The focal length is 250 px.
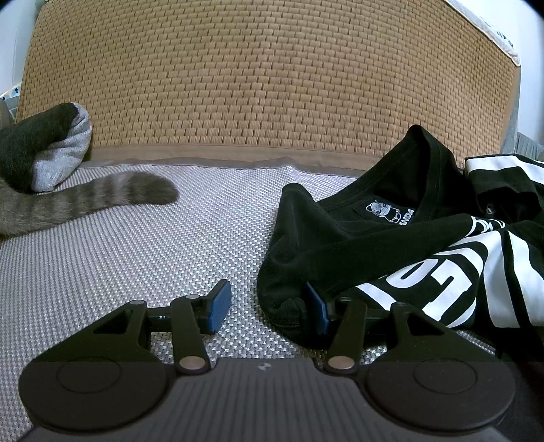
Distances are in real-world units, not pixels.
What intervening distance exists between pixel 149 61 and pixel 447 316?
0.466 meters

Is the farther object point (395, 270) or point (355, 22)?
point (355, 22)

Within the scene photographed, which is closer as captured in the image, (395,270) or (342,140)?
(395,270)

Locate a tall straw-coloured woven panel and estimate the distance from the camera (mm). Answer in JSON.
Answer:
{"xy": [272, 85], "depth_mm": 339}

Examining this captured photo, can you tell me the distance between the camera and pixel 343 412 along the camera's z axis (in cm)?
3.8

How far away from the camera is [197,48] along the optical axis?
0.307 m

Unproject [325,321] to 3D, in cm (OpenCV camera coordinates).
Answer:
(2.4, 4.2, 9.3)

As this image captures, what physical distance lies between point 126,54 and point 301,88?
30.4 cm

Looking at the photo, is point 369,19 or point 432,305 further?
point 369,19

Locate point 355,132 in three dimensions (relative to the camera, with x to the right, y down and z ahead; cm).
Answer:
(14.4, -14.1, 36.9)

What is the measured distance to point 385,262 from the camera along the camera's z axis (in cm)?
12.4

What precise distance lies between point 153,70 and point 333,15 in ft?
1.003

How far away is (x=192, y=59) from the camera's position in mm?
315

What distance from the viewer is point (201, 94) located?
34.2 cm

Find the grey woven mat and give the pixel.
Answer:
(135, 255)

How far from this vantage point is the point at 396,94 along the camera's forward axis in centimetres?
33.9

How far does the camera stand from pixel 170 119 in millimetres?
356

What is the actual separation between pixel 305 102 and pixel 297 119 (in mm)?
31

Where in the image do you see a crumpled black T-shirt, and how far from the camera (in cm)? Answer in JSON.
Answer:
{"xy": [390, 238], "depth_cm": 12.8}

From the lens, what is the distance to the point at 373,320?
8.4 centimetres
